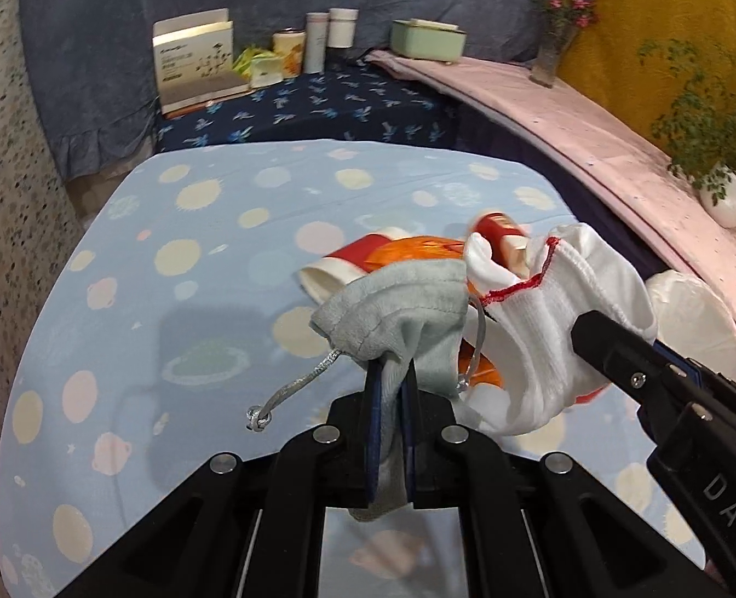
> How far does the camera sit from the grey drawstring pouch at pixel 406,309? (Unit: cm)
11.7 cm.
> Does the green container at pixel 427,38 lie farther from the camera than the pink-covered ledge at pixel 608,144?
Yes.
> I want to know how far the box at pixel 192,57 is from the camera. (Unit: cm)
59.0 cm.
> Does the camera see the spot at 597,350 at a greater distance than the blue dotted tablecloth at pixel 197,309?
No.
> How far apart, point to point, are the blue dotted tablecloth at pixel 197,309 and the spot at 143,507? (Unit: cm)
17.1 cm.
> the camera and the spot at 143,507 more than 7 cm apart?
Yes.
